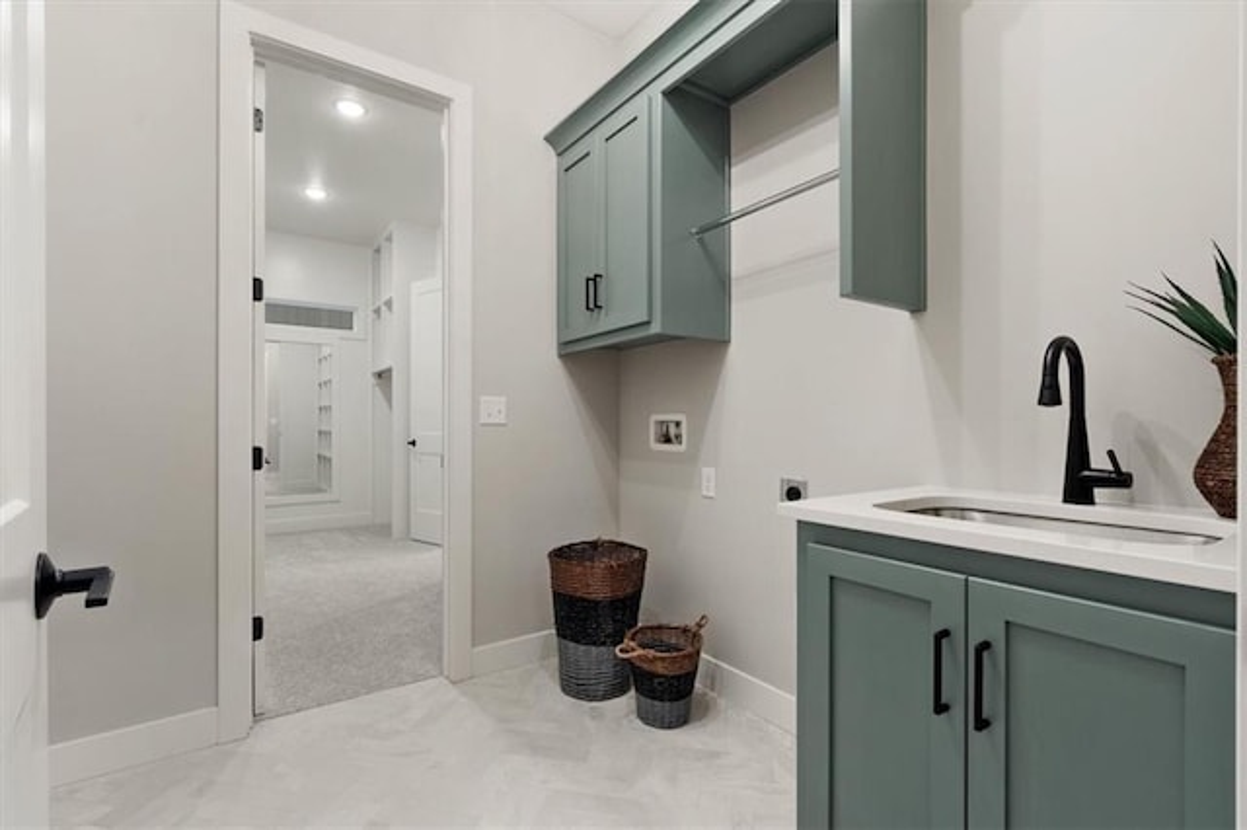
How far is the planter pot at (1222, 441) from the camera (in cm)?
109.8
